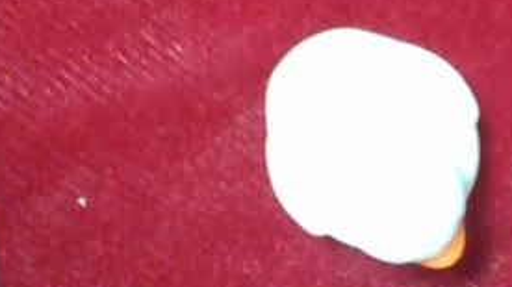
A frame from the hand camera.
The real width of the small white duck is roughly 4.6 cm.
Relative to the camera, the small white duck sits at a depth of 22.2 cm.
